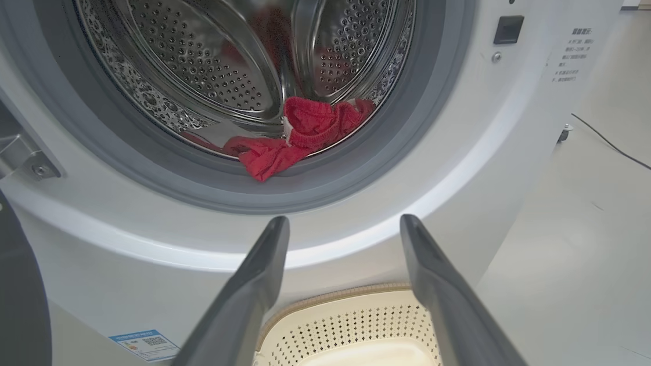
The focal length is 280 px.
Let me know the depth of point [319, 232]. -> By my estimate, point [319, 232] is 13.3 inches from the camera.
Let me know the depth of point [527, 346]. -> By my estimate, point [527, 346] is 19.7 inches from the camera.
Let me know the depth of point [231, 225]. -> By my estimate, point [231, 225] is 12.3 inches from the camera.
Let me know the depth of point [95, 225]. -> By my estimate, point [95, 225] is 10.8 inches from the camera.
Let me know the depth of point [22, 163]. -> By my estimate, point [22, 163] is 8.8 inches from the camera.
Let me know the depth of point [155, 355]. -> By my estimate, point [155, 355] is 16.9 inches from the camera.
In this picture, how far from the camera is point [452, 139]? -> From the viewpoint of this photo, point [452, 139] is 10.9 inches away.
